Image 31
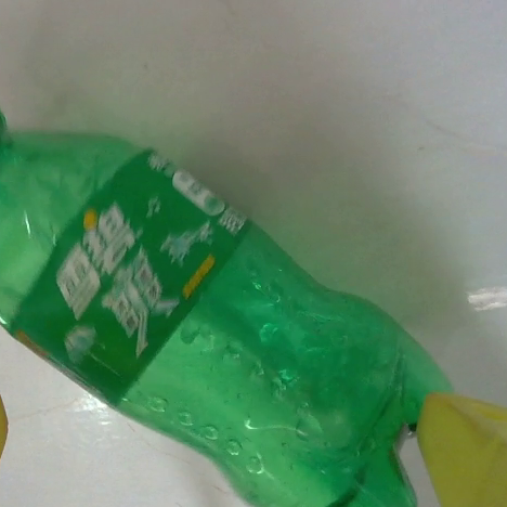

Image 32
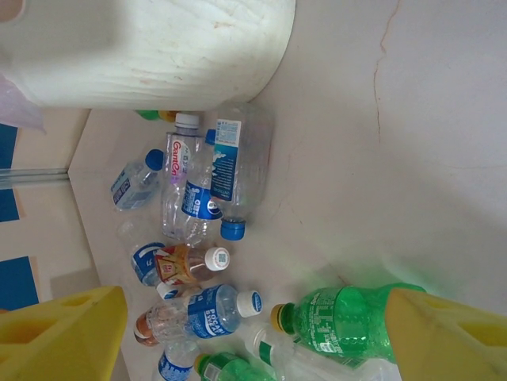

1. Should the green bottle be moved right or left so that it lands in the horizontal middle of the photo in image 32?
left
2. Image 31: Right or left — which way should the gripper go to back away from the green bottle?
right
